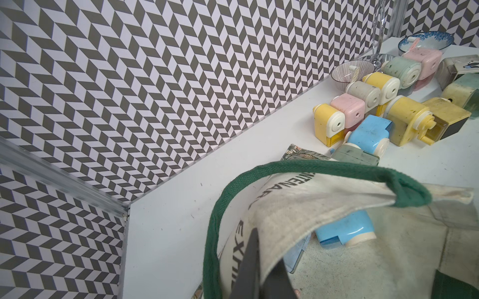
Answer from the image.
**What's the length of the vector from the yellow sharpener at 330,118 to the blue pencil sharpener at 370,136? Answer in inches.**
Approx. 3.5 inches

**Need the yellow sharpener at 330,118's length. Answer in inches.**
Approx. 4.2 inches

